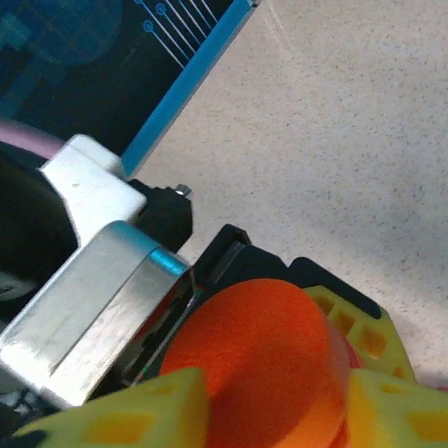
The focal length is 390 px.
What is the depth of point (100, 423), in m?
0.069
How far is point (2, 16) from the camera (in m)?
0.510
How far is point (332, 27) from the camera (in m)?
0.577
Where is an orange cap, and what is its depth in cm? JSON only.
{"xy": [272, 357], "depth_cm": 9.3}
